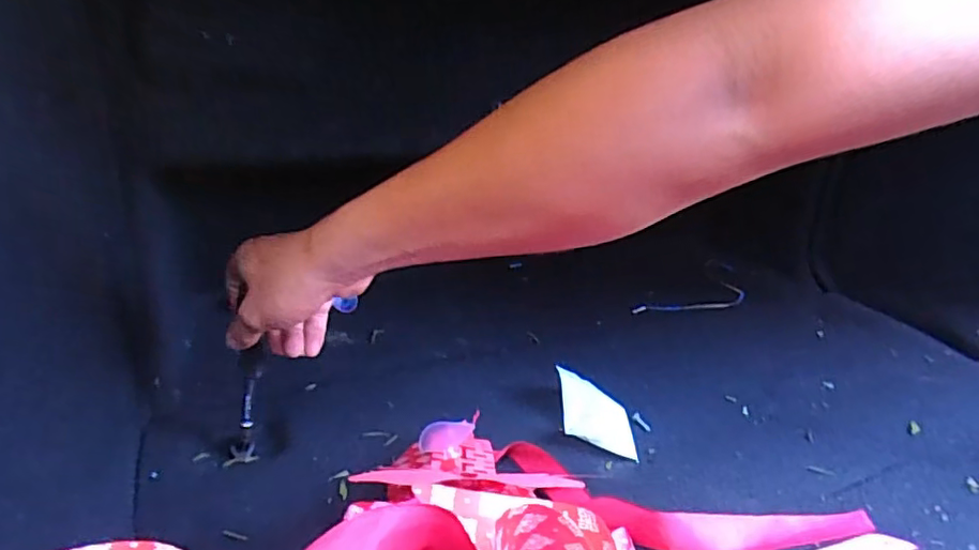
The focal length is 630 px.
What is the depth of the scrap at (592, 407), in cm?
58.4
